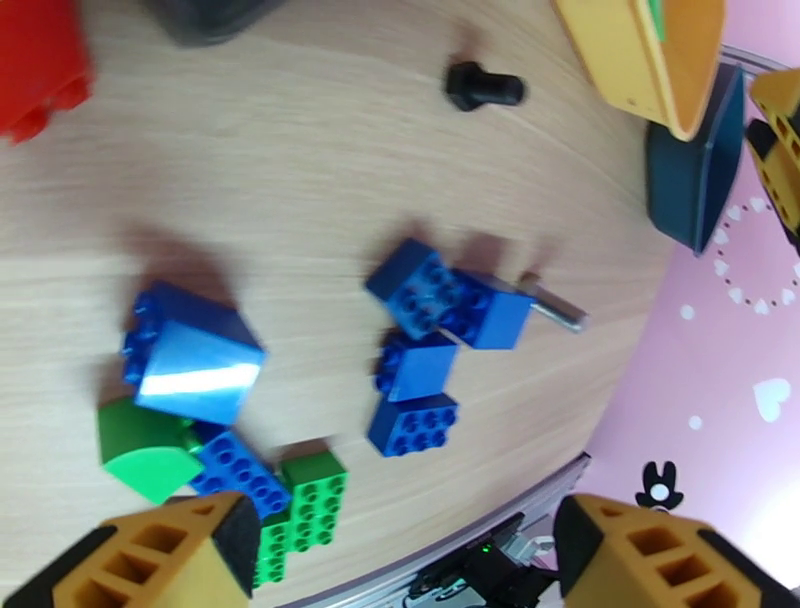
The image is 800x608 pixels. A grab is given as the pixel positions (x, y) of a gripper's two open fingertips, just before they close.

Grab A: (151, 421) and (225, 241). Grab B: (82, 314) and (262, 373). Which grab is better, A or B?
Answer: B

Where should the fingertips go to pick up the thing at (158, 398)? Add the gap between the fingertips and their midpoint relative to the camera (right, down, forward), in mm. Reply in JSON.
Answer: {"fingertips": [[72, 354], [290, 315]], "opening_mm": 88, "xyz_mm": [-78, 8, 134]}

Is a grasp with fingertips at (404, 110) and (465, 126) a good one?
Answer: No

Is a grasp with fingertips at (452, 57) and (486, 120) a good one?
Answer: Yes

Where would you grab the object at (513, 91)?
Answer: [[447, 118], [494, 51]]

